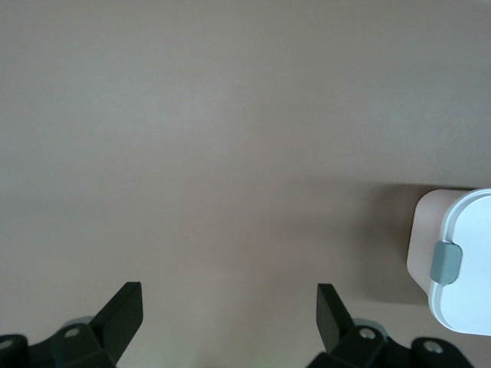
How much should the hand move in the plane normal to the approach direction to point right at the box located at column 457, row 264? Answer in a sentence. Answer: Move the gripper 12.9 inches to the right and 3.1 inches down.
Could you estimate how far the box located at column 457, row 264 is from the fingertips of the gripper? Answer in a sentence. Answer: The separation between the fingertips and the box measures 17.2 inches.
